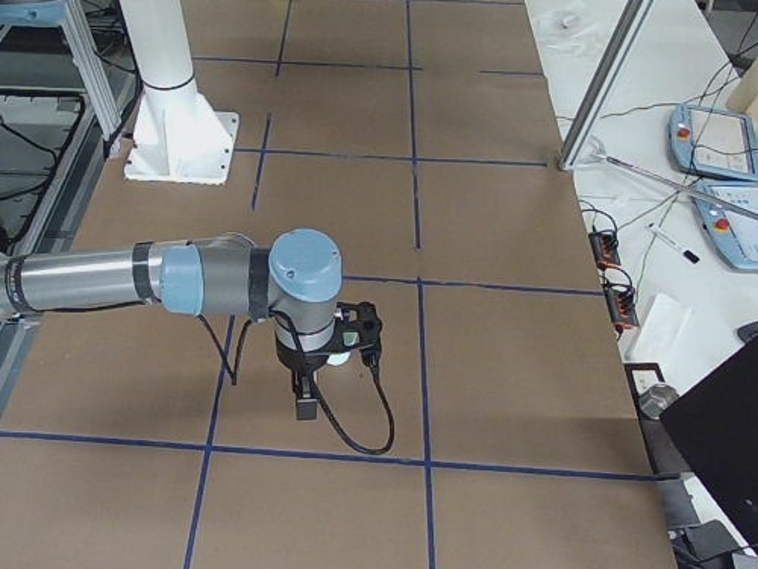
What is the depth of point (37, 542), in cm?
93.3
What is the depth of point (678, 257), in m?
1.41
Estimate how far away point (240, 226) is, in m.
1.34
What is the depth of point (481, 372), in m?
1.11
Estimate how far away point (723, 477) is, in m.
0.89
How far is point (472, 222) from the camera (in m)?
1.34
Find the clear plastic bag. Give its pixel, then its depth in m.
(566, 29), 1.960 m
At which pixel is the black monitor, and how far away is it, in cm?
(742, 427), 82.2 cm
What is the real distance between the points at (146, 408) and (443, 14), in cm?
159.7
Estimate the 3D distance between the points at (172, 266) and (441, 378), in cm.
67.9
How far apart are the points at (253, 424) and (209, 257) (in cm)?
53.7
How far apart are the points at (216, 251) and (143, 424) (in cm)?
57.5
